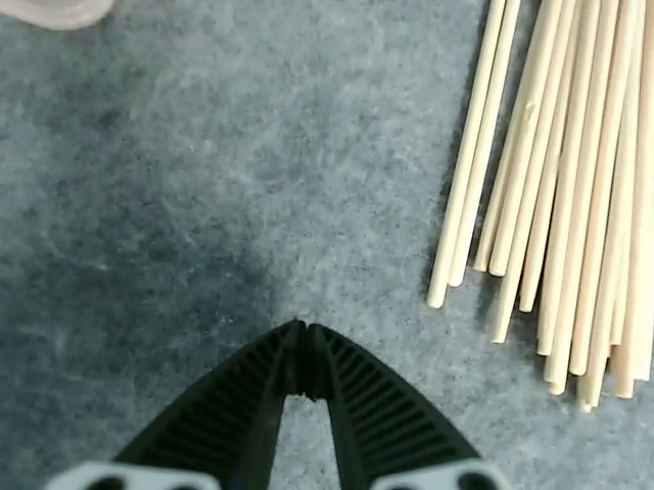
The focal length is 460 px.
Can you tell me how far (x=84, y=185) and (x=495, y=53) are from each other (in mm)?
160

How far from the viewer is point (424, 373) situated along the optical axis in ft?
0.511

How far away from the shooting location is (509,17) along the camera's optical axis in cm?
18.8

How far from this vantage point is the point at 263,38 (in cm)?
17.5

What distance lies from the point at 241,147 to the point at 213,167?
0.041ft

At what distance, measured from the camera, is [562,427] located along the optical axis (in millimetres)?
158

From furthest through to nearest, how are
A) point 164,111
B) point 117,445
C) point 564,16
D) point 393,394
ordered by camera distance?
point 564,16, point 164,111, point 117,445, point 393,394

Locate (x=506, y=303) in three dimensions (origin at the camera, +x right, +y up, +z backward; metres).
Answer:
(0.057, -0.020, -0.156)

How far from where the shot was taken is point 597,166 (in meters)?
0.170

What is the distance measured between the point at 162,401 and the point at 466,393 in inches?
3.87

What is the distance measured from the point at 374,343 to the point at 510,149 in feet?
0.289

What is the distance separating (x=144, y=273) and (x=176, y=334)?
0.89 inches

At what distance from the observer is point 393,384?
0.331ft

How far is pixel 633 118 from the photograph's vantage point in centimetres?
17.4

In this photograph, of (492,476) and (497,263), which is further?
(497,263)

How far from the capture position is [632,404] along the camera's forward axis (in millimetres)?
163

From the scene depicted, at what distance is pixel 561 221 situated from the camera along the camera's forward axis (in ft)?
0.530

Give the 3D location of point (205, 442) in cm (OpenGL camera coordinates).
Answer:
(-2.4, -3.5, -8.3)

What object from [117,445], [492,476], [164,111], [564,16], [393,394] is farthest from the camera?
[564,16]

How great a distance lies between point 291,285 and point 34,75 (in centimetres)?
11.5

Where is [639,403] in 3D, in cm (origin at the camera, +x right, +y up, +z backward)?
(10.7, -5.6, -16.4)

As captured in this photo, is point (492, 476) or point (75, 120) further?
point (75, 120)
